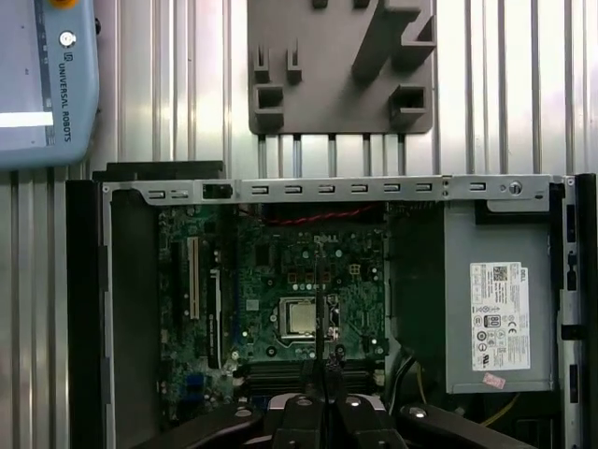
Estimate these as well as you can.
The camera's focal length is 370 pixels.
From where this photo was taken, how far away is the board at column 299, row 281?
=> I'd estimate 15.8in.
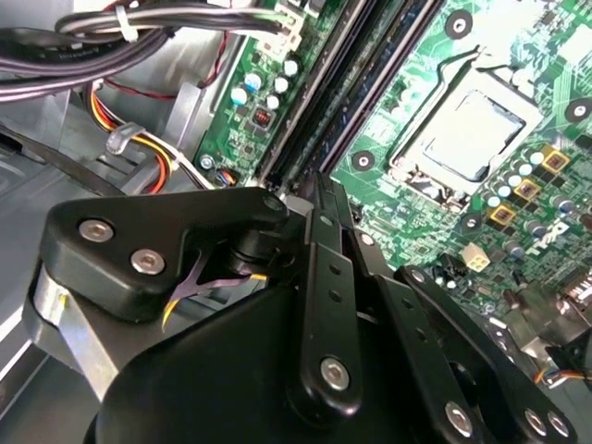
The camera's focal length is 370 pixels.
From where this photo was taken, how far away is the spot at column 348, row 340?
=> I'd estimate 2.9in.
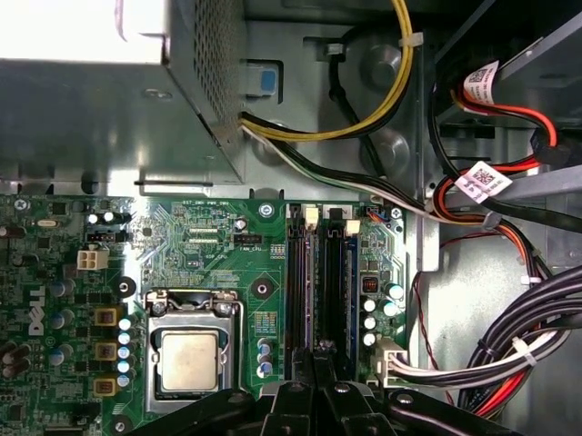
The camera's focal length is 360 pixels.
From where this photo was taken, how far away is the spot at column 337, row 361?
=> I'd estimate 7.3in.
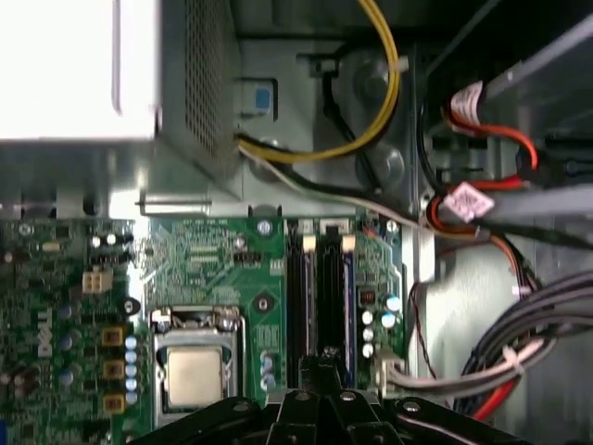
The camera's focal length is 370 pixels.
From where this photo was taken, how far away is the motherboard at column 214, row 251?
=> I'd estimate 8.2in.
